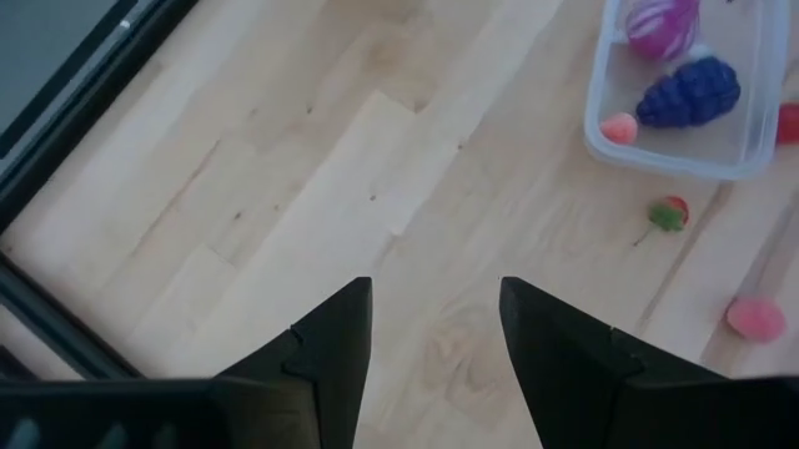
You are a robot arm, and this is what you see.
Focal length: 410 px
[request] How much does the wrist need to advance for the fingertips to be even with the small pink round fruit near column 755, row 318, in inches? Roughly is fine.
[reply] 6
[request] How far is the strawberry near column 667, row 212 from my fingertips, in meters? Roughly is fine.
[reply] 0.27
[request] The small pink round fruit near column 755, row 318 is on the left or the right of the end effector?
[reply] right
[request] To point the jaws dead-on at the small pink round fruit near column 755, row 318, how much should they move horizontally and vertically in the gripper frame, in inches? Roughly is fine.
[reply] right: 9 / down: 4
